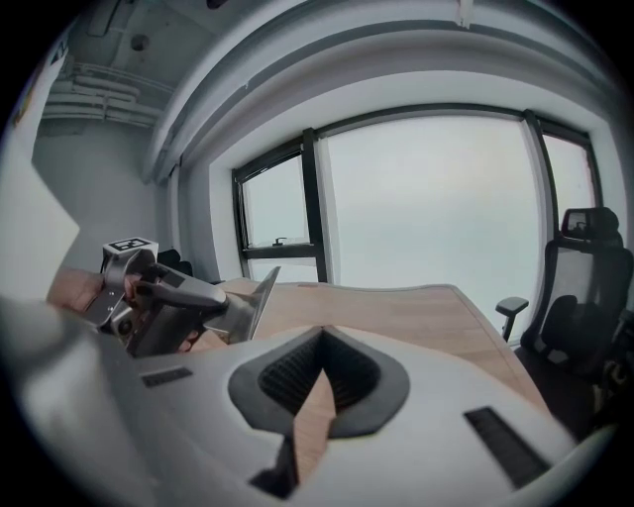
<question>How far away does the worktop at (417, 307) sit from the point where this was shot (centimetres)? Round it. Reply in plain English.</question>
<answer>The camera is separated from the worktop at (417, 307) by 42 centimetres.</answer>
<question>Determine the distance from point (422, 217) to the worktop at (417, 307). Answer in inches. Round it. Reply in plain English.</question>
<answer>The distance separating point (422, 217) and the worktop at (417, 307) is roughly 24 inches.</answer>
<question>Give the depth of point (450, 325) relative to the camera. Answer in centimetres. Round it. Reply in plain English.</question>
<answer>Point (450, 325) lies at roughly 29 centimetres from the camera.</answer>
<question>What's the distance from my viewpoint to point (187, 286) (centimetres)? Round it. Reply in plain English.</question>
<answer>From the lens, point (187, 286) is about 13 centimetres away.</answer>
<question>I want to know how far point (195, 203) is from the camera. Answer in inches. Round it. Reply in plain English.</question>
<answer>From the lens, point (195, 203) is about 50 inches away.</answer>
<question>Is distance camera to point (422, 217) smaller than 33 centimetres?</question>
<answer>No</answer>
